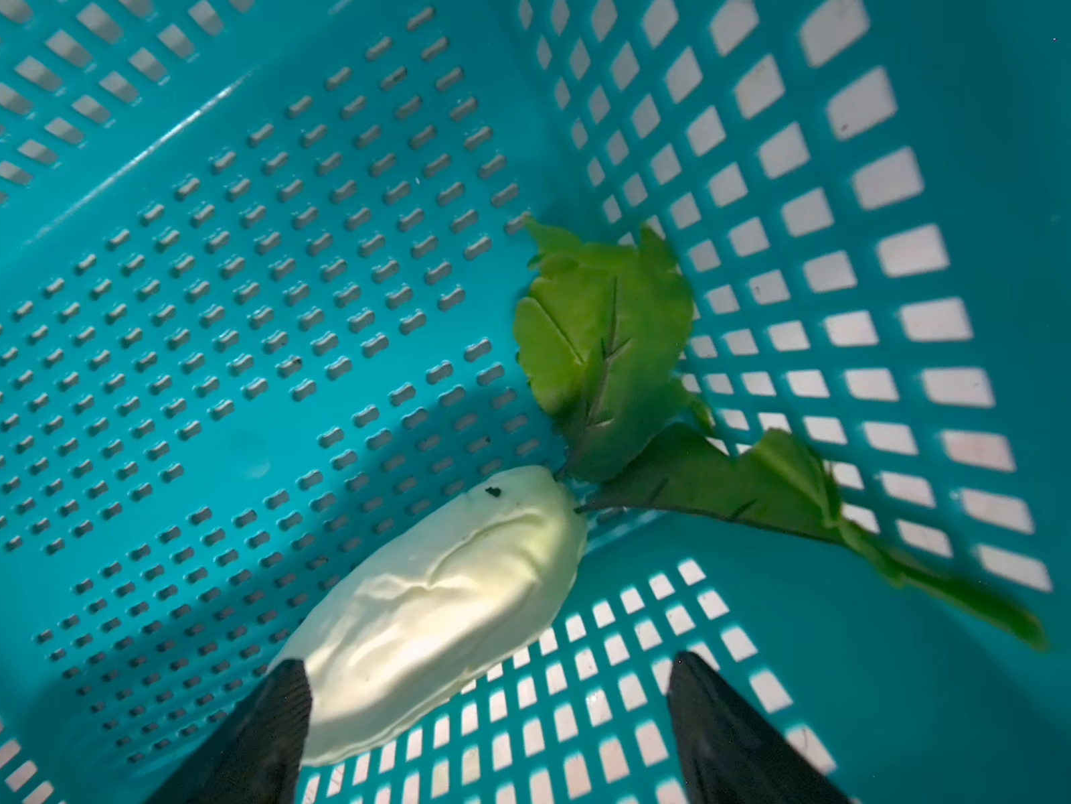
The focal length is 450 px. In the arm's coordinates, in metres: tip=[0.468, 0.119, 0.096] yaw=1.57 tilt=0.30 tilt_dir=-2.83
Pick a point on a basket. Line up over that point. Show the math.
Basket: pixel (179, 313)
Where the gripper would land: (489, 593)
Offset right in the picture: about -0.113 m
Offset up in the picture: about 0.074 m
Picture right, in the arm's axes = (cos(yaw), sin(yaw)) = (cos(1.57), sin(1.57)) = (0.001, 1.000)
Picture up, in the arm's axes = (-sin(yaw), cos(yaw)) = (-1.000, 0.001)
Move = offset right * picture right + offset up * picture up = -0.113 * (0.001, 1.000) + 0.074 * (-1.000, 0.001) = (-0.074, -0.113) m
New position = tip + move = (0.468, 0.119) + (-0.074, -0.113) = (0.394, 0.006) m
Length of the move = sqrt((-0.074)^2 + (-0.113)^2) = 0.135 m
Lined up to begin with (within 0.02 m)? 0.135 >= 0.02, so no
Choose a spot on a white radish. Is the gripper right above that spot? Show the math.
White radish: pixel (433, 611)
Where the gripper would land: (489, 593)
Offset right in the picture: about -0.015 m
Offset up in the picture: about -0.004 m
Picture right, in the arm's axes = (cos(yaw), sin(yaw)) = (cos(1.57), sin(1.57)) = (0.001, 1.000)
Picture up, in the arm's axes = (-sin(yaw), cos(yaw)) = (-1.000, 0.001)
Move = offset right * picture right + offset up * picture up = -0.015 * (0.001, 1.000) + (-0.004) * (-1.000, 0.001) = (0.004, -0.015) m
New position = tip + move = (0.468, 0.119) + (0.004, -0.015) = (0.472, 0.104) m
Length of the move = sqrt(0.004^2 + (-0.015)^2) = 0.016 m
Lined up (within 0.02 m)? 0.016 < 0.02, so yes
